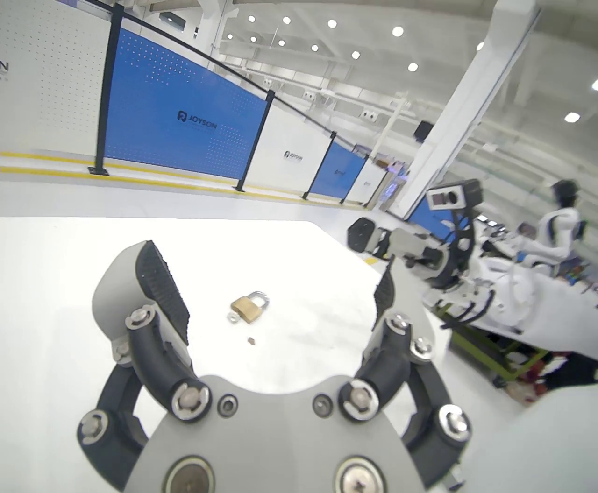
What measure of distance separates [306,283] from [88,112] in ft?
6.650

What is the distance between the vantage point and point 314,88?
598.2cm

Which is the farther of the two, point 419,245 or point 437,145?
point 437,145

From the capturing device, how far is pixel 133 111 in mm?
1663

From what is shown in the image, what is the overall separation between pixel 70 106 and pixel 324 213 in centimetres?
305.0

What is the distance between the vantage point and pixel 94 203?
138.3cm

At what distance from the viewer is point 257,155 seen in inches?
107.80

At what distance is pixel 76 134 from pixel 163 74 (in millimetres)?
783

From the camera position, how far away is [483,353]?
1595 millimetres

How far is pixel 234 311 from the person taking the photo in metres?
0.363

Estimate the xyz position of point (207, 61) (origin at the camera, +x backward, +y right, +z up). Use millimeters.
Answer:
(-1847, -654, 1624)

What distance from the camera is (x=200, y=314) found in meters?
0.330

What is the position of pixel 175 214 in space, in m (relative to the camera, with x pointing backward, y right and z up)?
(-1.690, -0.820, 0.262)

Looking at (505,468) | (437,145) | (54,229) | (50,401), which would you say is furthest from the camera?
(437,145)

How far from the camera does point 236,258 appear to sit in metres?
0.487

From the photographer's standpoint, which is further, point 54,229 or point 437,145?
point 437,145

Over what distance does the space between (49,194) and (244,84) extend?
2.020m

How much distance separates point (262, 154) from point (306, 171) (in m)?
0.998

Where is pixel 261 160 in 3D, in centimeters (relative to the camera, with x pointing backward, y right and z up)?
(-283.2, -27.6, 112.6)

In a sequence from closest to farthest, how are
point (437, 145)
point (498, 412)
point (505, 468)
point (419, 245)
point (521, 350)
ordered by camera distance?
point (419, 245)
point (505, 468)
point (498, 412)
point (521, 350)
point (437, 145)

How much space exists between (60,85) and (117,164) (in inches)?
24.73

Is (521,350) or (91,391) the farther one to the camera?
(521,350)

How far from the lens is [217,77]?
1.911m
